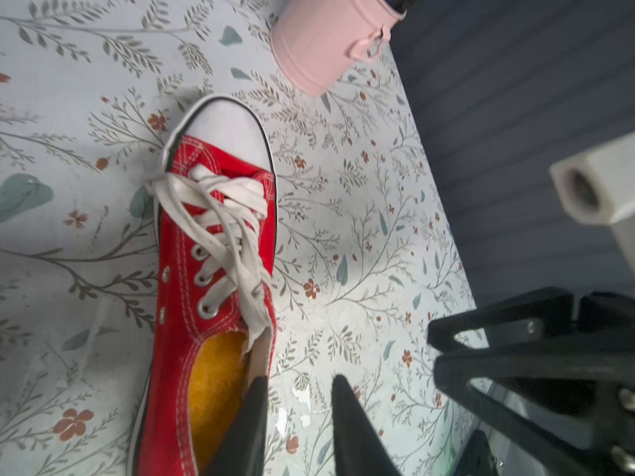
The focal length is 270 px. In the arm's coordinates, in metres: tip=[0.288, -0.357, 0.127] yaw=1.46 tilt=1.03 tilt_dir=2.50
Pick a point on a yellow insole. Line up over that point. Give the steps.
Yellow insole: pixel (206, 397)
Where the gripper would land: (224, 376)
Gap right in the image ≈ -0.007 m
Gap up in the image ≈ -0.008 m
Image right, in the arm's axes = (cos(yaw), sin(yaw)) = (cos(1.46), sin(1.46)) = (0.111, 0.994)
Image up, in the arm's axes = (-sin(yaw), cos(yaw)) = (-0.994, 0.111)
Move = gap right × image right + gap up × image up = -0.007 × (0.111, 0.994) + (-0.008) × (-0.994, 0.111) = (0.007, -0.008) m
New position = tip + move = (0.288, -0.357) + (0.007, -0.008) = (0.295, -0.365) m
Distance to move = √(0.007² + (-0.008)²) = 0.011 m
Already lined up (within 0.02 m)? 0.011 < 0.02, so yes
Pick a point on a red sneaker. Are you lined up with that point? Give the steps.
Red sneaker: pixel (212, 187)
Where the gripper would land: (224, 376)
Gap right in the image ≈ -0.021 m
Gap up in the image ≈ 0.091 m
Image right, in the arm's axes = (cos(yaw), sin(yaw)) = (cos(1.46), sin(1.46)) = (0.111, 0.994)
Image up, in the arm's axes = (-sin(yaw), cos(yaw)) = (-0.994, 0.111)
Move = gap right × image right + gap up × image up = -0.021 × (0.111, 0.994) + 0.091 × (-0.994, 0.111) = (-0.093, -0.011) m
New position = tip + move = (0.288, -0.357) + (-0.093, -0.011) = (0.195, -0.368) m
Distance to move = √((-0.093)² + (-0.011)²) = 0.094 m
Lined up (within 0.02 m)? 0.094 ≥ 0.02, so no
